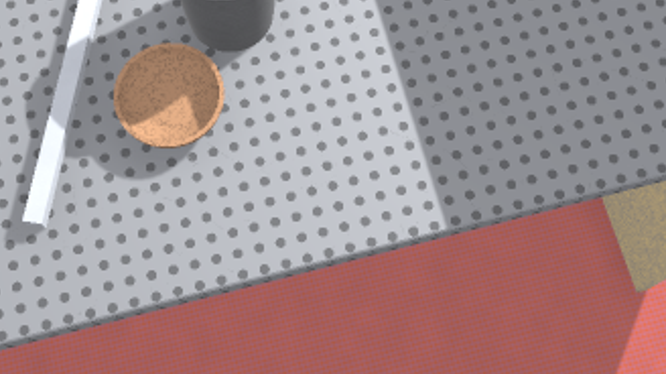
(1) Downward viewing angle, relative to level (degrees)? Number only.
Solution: 74
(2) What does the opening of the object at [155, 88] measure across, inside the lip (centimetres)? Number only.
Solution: 9.6
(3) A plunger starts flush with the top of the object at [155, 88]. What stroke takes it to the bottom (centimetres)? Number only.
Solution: 2.4
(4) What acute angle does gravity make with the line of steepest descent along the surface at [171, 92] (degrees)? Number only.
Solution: 90
